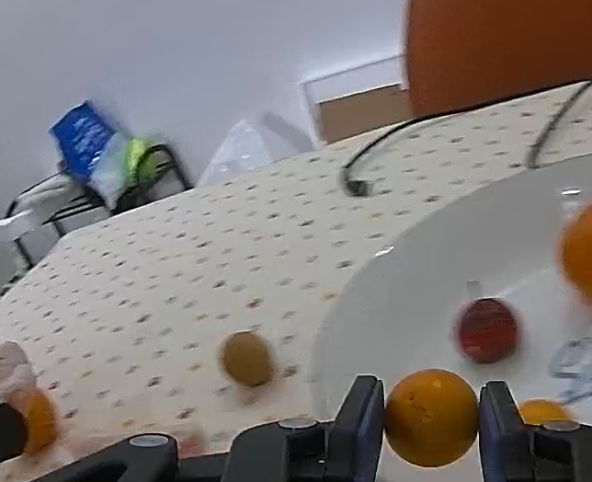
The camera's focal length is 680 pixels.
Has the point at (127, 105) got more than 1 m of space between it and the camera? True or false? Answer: True
